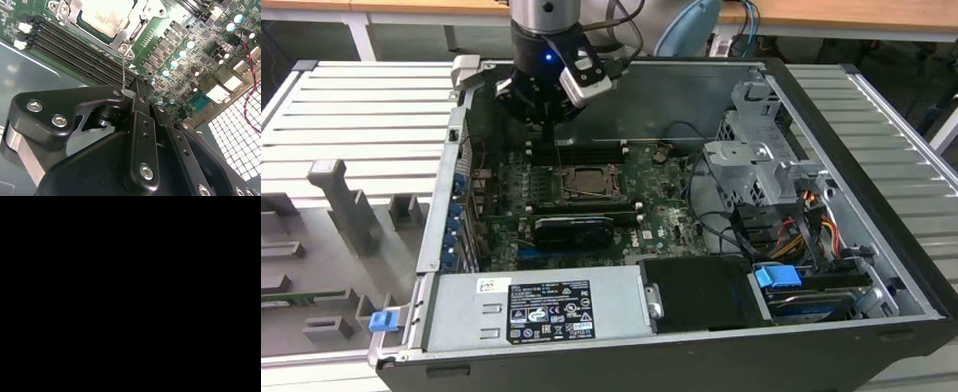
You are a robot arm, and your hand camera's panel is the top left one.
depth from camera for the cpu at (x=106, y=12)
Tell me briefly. 164 mm or so.
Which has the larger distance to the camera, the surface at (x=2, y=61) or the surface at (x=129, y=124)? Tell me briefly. Farther: the surface at (x=2, y=61)
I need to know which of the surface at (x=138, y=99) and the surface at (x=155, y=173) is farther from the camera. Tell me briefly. The surface at (x=138, y=99) sits farther back.
